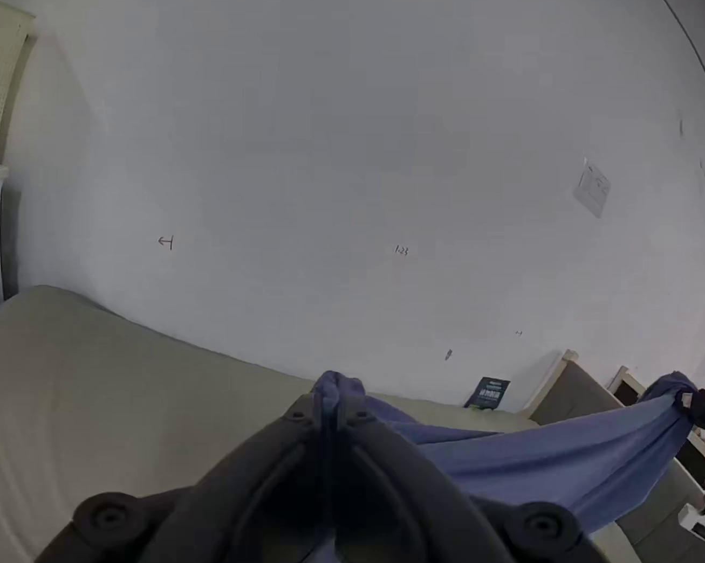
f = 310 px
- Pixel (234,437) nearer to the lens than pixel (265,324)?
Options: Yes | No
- Yes
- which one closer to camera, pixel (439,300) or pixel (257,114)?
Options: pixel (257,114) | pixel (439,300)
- pixel (257,114)
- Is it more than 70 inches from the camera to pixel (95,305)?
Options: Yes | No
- No
